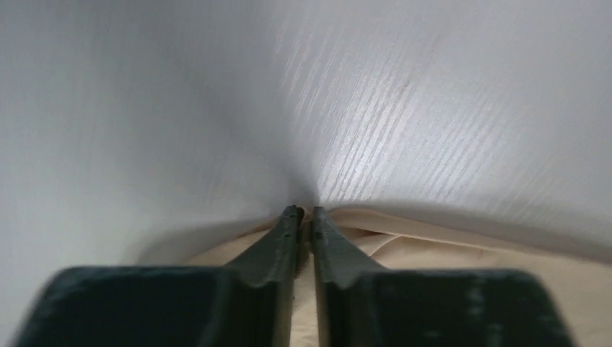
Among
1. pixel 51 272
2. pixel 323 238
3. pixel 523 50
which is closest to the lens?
pixel 323 238

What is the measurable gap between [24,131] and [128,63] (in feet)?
0.171

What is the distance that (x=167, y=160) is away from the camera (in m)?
0.132

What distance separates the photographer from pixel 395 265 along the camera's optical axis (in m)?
0.170

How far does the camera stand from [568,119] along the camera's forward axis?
14.0 cm

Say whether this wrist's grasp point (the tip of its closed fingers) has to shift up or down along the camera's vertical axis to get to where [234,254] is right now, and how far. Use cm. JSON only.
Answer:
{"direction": "down", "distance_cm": 2.2}

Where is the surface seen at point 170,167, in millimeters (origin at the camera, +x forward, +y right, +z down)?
(134, -60, -3)

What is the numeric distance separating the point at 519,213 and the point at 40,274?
256mm

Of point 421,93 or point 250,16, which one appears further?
point 421,93

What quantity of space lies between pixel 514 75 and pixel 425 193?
6.3cm

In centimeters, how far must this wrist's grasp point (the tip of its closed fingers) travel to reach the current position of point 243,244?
3.6

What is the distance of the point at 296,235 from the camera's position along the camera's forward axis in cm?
11.1

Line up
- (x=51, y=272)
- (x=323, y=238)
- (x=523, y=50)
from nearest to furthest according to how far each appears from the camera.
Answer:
(x=323, y=238), (x=523, y=50), (x=51, y=272)

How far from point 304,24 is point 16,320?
0.734ft

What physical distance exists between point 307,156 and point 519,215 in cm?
12.5

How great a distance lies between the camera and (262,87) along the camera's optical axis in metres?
0.120

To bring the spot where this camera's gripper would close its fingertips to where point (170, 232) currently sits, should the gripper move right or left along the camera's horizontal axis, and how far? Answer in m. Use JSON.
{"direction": "left", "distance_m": 0.066}

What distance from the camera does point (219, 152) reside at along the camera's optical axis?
13.3 cm

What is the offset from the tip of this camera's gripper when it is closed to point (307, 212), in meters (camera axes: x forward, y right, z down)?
(0.004, 0.001, 0.000)

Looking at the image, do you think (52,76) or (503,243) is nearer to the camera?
(52,76)

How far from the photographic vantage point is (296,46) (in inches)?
4.47

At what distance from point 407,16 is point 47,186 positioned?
16.3 centimetres

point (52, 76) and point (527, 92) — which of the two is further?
point (527, 92)

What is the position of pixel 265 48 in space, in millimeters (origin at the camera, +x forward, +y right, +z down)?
(113, -16, -46)

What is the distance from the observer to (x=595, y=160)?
0.154 meters

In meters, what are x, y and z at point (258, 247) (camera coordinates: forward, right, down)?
(0.093, -0.015, 0.022)

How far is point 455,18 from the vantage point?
0.113 meters
